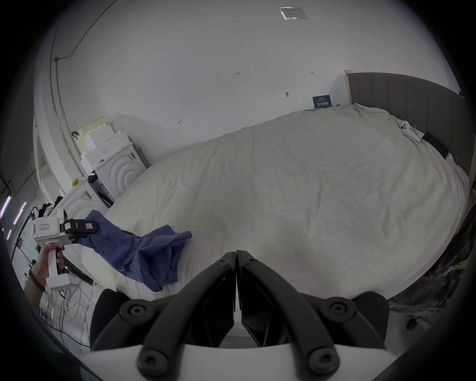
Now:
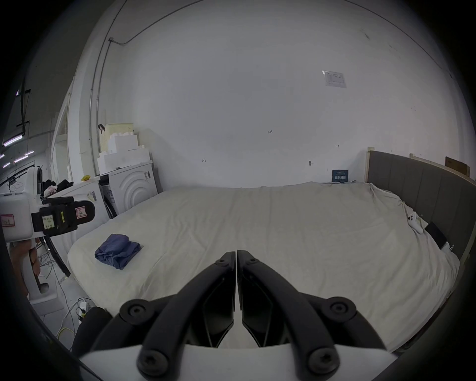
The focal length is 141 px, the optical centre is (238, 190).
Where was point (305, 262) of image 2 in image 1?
[296, 172]
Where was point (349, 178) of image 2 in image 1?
[332, 103]
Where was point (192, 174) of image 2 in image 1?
[173, 139]
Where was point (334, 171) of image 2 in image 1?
[314, 98]
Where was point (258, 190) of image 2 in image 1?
[240, 131]
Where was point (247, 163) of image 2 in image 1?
[223, 109]
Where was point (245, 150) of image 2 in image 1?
[218, 98]
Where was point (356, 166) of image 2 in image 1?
[337, 91]
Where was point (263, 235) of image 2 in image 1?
[248, 161]
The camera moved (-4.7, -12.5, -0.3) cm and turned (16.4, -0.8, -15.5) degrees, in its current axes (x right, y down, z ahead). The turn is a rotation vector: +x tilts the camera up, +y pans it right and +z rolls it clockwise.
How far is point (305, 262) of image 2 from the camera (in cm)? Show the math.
Match in image 1: (296, 172)
Lens distortion: too large to triangulate
Depth by eye ~ 38.3 cm
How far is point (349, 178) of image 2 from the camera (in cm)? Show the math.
Match in image 1: (332, 103)
Lens distortion: too large to triangulate
Depth by eye ~ 106.9 cm
